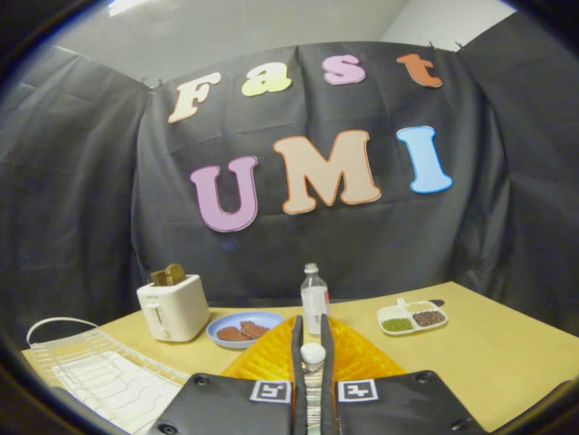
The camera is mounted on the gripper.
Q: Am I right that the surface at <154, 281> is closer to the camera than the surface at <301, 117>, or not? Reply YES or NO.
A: YES
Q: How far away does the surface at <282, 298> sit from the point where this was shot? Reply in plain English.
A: Roughly 88.0 cm.
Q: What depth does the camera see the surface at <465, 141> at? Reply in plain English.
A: It's 65.3 cm away.
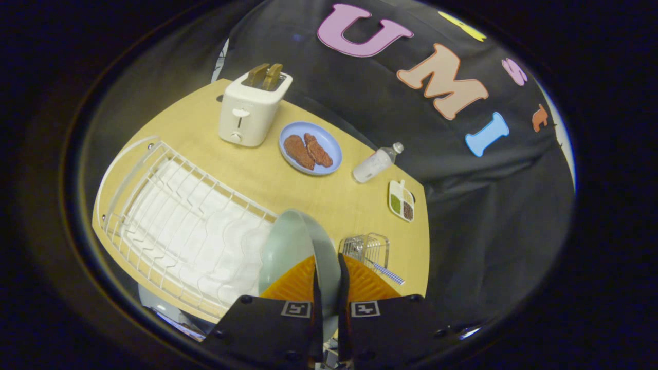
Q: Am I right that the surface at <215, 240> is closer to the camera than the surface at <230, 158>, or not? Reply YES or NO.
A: YES
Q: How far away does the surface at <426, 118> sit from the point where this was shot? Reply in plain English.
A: Roughly 59.1 cm.
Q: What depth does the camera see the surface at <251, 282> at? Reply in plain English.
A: It's 24.2 cm away.
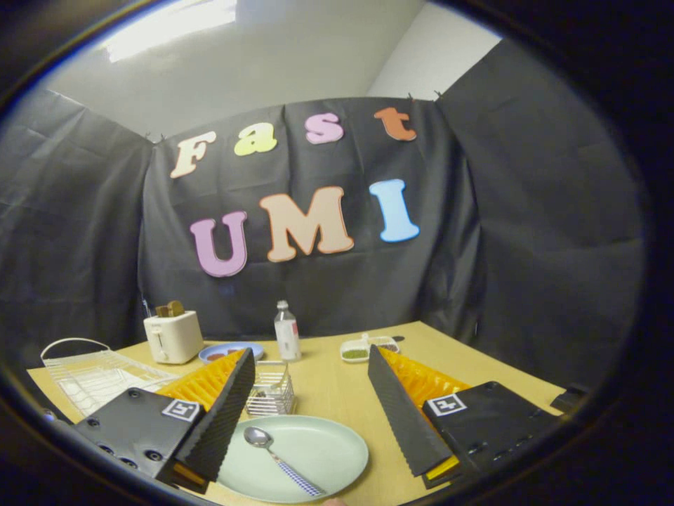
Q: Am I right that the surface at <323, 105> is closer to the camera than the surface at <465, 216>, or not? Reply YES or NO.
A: NO
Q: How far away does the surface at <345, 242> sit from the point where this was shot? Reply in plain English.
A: Roughly 93.6 cm.
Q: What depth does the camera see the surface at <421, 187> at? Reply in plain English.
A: It's 93.1 cm away.
